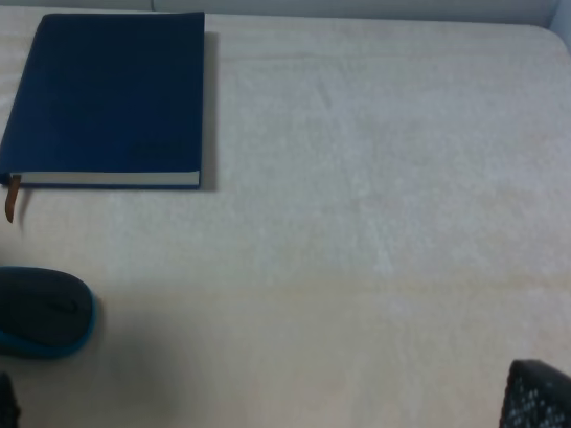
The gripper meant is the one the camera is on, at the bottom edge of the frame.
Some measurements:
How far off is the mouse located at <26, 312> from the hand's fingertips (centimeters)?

28.6

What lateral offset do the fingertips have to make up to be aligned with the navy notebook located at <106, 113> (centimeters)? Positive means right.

-10.8

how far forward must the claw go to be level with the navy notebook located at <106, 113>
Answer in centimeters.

42.2

